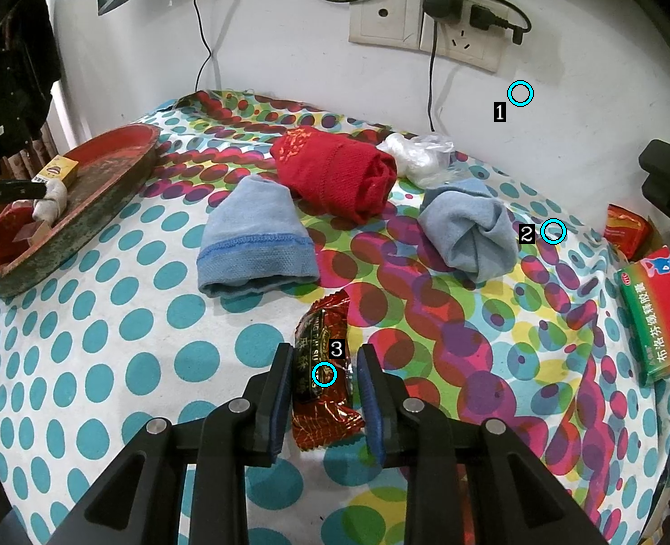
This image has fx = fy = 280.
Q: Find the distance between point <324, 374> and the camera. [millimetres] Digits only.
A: 102
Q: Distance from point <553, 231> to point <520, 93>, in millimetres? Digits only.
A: 148
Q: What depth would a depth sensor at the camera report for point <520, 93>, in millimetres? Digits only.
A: 197
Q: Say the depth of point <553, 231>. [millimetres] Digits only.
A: 208
